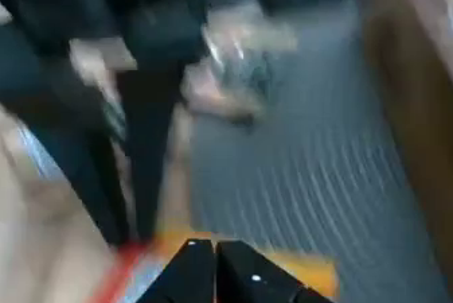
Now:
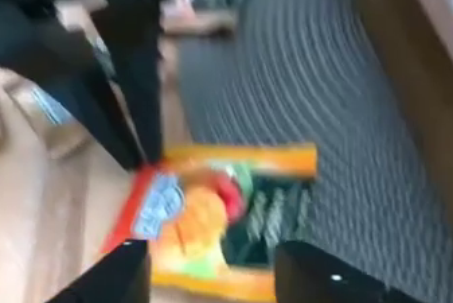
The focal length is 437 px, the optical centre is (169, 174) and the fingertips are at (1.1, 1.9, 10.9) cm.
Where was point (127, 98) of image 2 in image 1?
[129, 166]
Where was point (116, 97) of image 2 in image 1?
[115, 159]
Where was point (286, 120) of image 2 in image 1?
[302, 225]
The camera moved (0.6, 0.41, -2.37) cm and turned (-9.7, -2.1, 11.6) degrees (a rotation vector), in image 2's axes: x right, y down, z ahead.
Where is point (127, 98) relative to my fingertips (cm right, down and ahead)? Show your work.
Match in image 1: (129, 166)
Lens distortion: small
Without the rotation = (129, 166) rotated by (9.7, 2.1, -11.6) degrees = (136, 98)
Parallax in x = 136 - 127 = 9 px, too small to triangulate
Depth by eye ≈ 19.0 cm
Right of the camera = (x - centre x) · depth / focal length = (127 - 169) · 19.0 / 437 = -1.8 cm
Down from the camera = (y - centre y) · depth / focal length = (98 - 174) · 19.0 / 437 = -3.3 cm
Offset = (right, down, depth) - fingertips = (-1.8, -3.3, 19.0) - (1.1, 1.9, 10.9) = (-2.9, -5.2, 8.1) cm
Between the fingers? no
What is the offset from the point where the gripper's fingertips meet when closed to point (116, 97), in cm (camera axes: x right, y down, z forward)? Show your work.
Match in image 1: (115, 159)
Lens distortion: small
Without the rotation = (115, 159) rotated by (9.7, 2.1, -11.6) degrees = (121, 94)
Parallax in x = 121 - 116 = 5 px, too small to triangulate
Depth by eye ≈ 19.9 cm
Right of the camera = (x - centre x) · depth / focal length = (116 - 169) · 19.9 / 437 = -2.4 cm
Down from the camera = (y - centre y) · depth / focal length = (97 - 174) · 19.9 / 437 = -3.5 cm
Offset = (right, down, depth) - fingertips = (-2.4, -3.5, 19.9) - (1.1, 1.9, 10.9) = (-3.5, -5.4, 9.0) cm
Between the fingers? no
